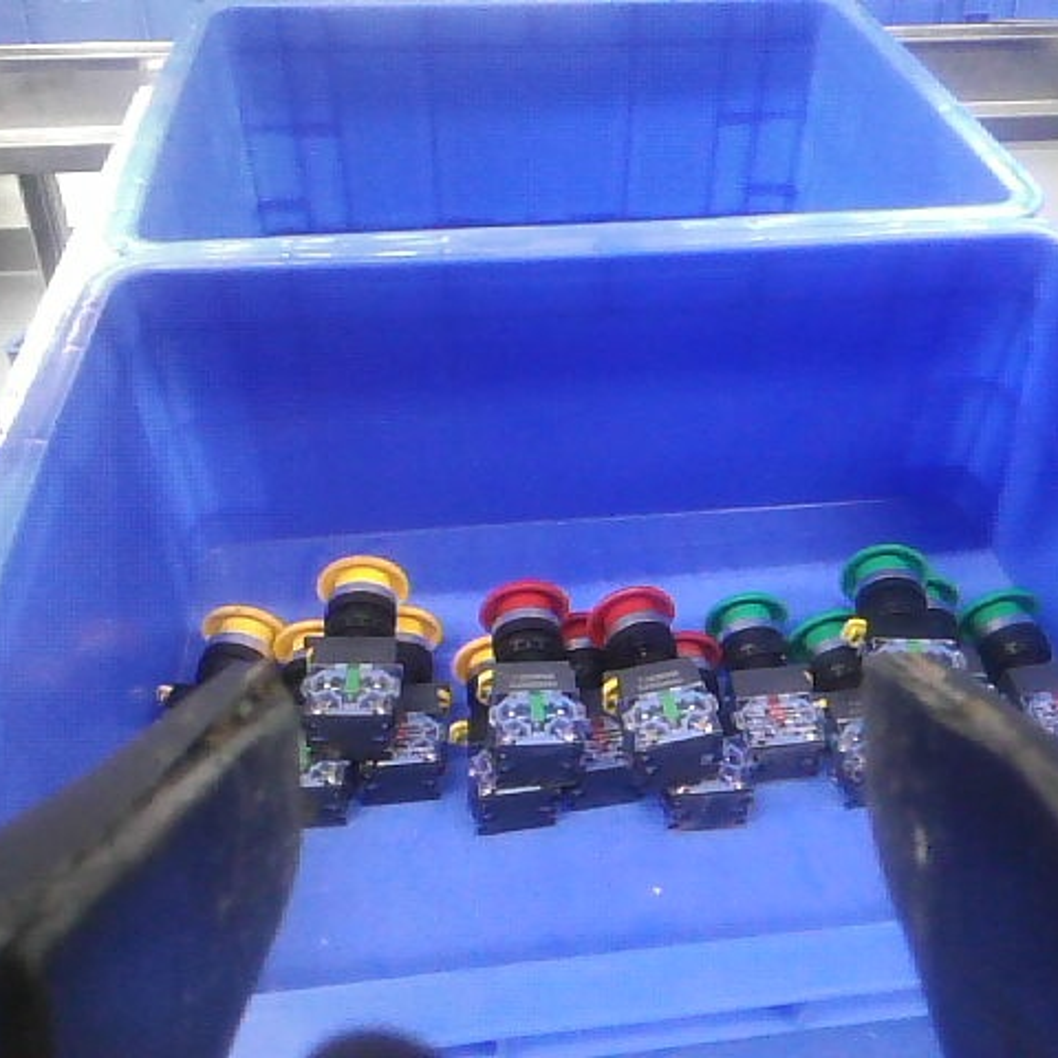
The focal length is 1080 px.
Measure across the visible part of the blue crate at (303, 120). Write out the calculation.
Physical span ~ 43.4 cm
Edges: (143, 124), (969, 114)
Span in pixels = sqrt((969 - 143)**2 + (124 - 114)**2) = 826 px
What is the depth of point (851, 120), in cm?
70.6
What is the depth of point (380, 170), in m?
0.753
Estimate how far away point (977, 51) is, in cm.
112.0
